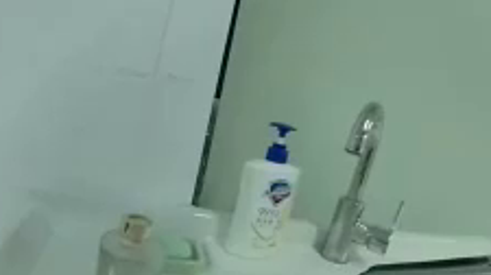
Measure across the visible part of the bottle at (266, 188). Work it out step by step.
Real size ≈ 19.8 cm
Opposite edges: (250, 255), (283, 122)
Size in pixels = √((283 - 250)² + (255 - 122)²) = 137 px
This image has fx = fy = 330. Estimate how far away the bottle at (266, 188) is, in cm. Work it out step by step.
Depth = focal length × real size / size in pixels = 330 × 19.8 / 137 = 47.7 cm
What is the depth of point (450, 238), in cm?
66.3
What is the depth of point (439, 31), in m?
0.723
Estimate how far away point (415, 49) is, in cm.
71.8
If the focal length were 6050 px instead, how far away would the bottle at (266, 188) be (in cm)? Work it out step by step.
Depth = focal length × real size / size in pixels = 6050 × 19.8 / 137 = 874.4 cm
